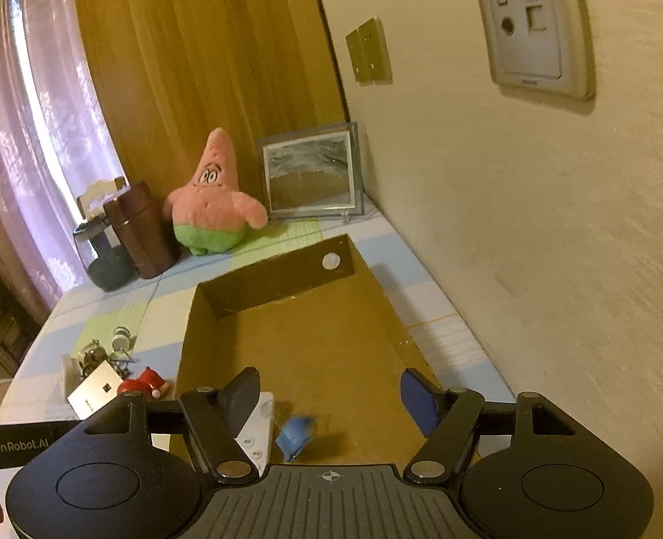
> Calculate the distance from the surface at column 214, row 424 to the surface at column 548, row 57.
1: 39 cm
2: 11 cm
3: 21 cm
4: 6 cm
3
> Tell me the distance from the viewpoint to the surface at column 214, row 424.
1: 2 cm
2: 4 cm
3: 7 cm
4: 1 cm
3
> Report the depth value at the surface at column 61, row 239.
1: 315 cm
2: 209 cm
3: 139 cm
3
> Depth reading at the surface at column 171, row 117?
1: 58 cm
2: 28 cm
1
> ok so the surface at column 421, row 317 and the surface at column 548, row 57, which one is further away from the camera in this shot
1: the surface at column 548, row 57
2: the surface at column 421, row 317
2
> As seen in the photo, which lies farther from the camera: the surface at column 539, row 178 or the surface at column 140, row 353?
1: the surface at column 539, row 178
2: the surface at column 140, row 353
2
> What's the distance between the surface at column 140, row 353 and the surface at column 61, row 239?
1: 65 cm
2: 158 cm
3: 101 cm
2
